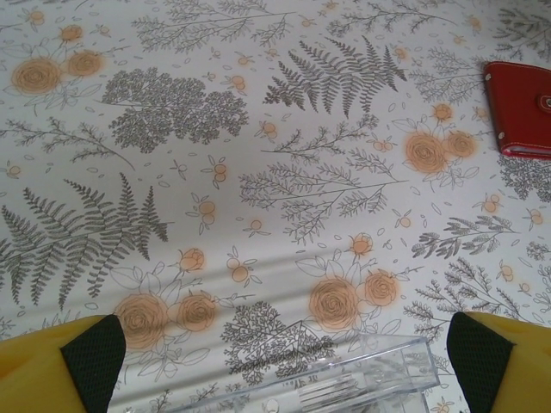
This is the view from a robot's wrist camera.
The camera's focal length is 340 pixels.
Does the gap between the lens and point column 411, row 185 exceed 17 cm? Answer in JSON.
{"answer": true}
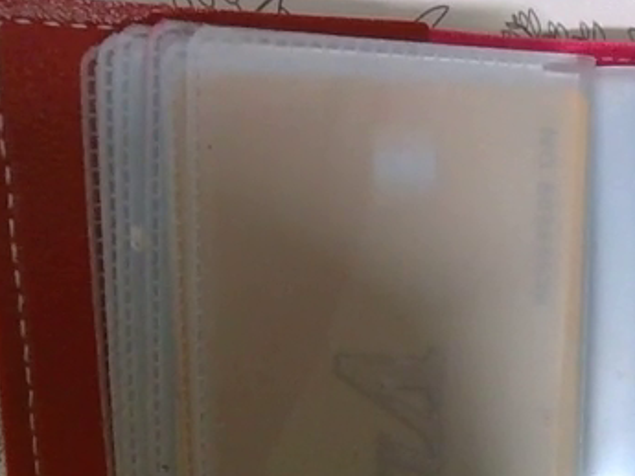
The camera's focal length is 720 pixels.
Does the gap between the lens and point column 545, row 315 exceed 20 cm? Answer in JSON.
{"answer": false}
